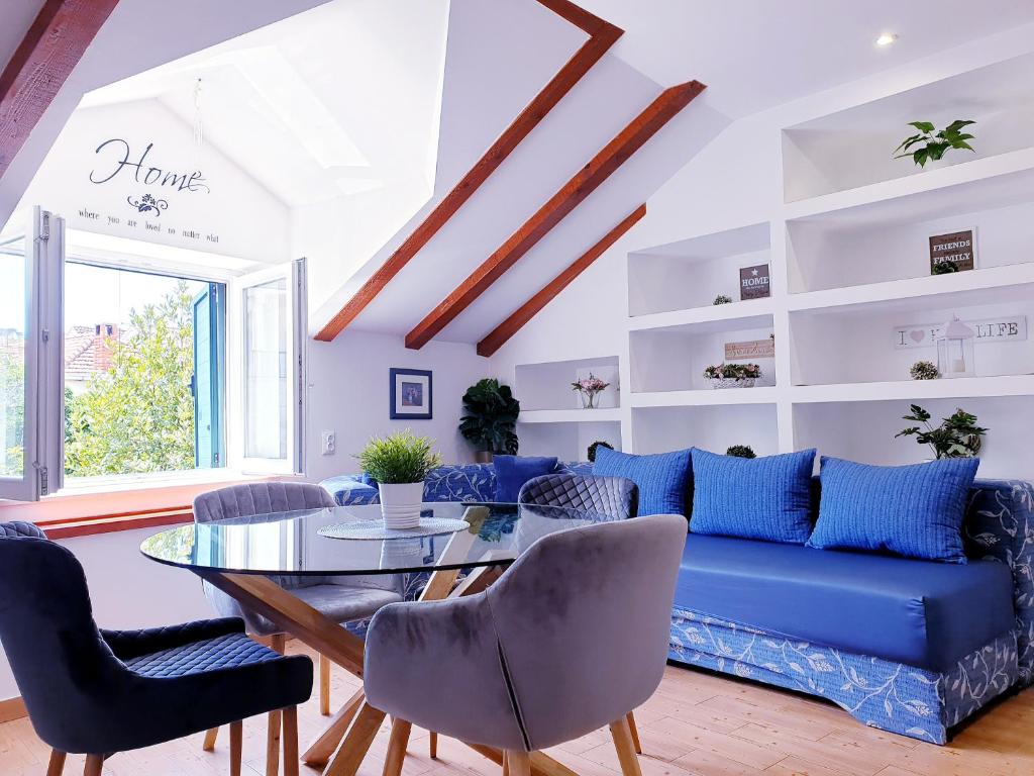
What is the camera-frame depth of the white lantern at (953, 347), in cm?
386.7
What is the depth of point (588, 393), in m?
5.367
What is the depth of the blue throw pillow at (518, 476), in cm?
455.5
